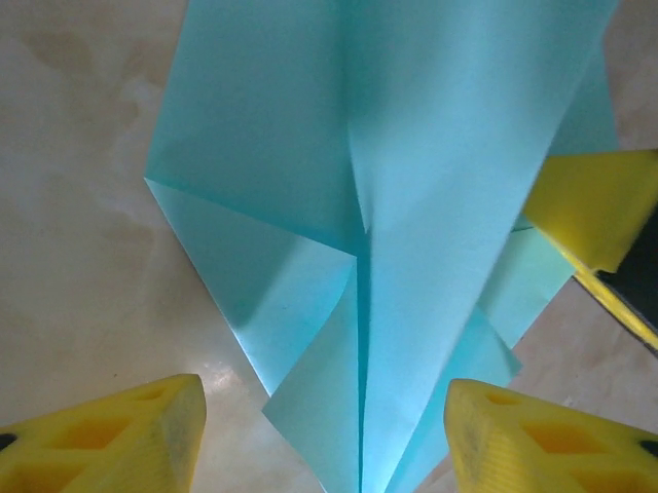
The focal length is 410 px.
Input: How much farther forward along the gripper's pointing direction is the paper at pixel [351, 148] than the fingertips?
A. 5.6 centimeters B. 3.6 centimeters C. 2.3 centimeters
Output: B
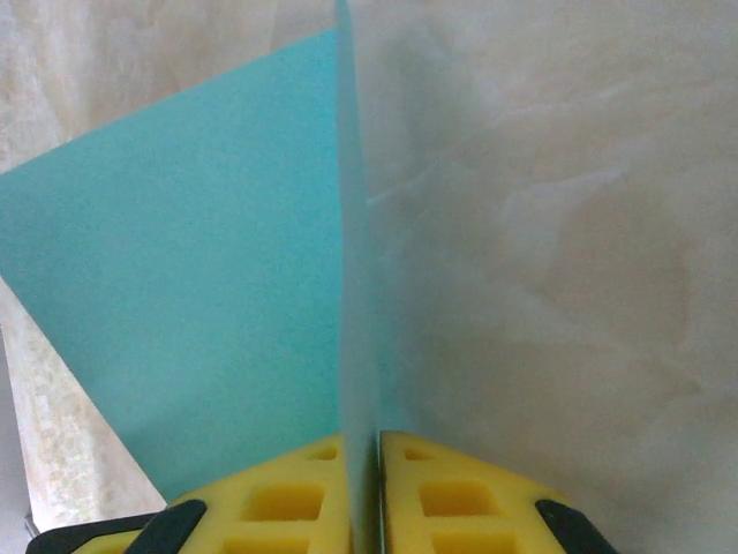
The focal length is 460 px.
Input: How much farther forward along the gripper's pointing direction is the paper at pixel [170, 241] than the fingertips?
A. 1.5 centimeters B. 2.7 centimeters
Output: B
